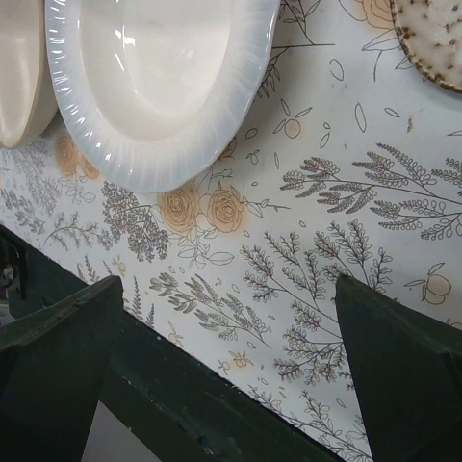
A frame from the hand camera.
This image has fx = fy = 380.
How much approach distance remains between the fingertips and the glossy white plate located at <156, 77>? Around 0.142 m forward.
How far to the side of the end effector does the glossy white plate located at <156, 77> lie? Estimate: 0.046 m to the left.
